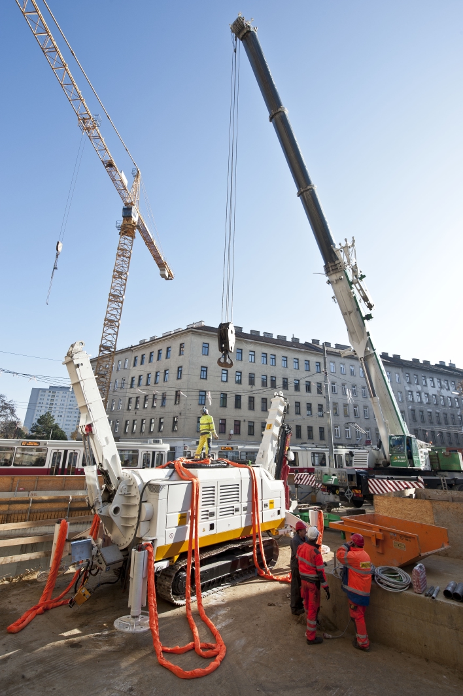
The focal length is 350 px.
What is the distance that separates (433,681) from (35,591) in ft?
21.9

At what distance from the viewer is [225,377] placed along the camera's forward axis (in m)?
37.0

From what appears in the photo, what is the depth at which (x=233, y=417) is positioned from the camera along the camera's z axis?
118ft

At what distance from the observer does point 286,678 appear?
4.05 m

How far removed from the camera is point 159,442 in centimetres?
2512

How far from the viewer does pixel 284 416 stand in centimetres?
992

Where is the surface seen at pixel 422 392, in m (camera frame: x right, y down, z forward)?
(26.62, 6.23, 49.25)

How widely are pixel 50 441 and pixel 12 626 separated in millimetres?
14090

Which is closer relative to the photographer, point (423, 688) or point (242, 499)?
point (423, 688)

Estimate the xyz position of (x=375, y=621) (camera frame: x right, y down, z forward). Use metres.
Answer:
(1.96, 3.72, 4.82)

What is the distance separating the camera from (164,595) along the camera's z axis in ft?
19.2

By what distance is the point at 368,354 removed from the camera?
12547mm

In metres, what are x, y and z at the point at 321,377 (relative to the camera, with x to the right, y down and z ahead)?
(10.83, 3.58, 42.62)

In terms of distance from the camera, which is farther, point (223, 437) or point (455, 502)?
point (223, 437)

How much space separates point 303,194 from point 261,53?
549 centimetres

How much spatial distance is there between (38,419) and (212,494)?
185 ft

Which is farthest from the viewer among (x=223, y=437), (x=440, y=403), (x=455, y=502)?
(x=440, y=403)

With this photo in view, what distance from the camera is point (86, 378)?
21.6ft

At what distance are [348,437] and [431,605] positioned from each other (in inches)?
1531

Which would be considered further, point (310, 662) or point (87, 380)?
point (87, 380)

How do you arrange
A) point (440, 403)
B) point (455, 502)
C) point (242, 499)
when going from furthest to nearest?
point (440, 403), point (455, 502), point (242, 499)

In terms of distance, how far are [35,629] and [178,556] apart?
2.22 meters

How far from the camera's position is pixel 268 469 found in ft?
30.6
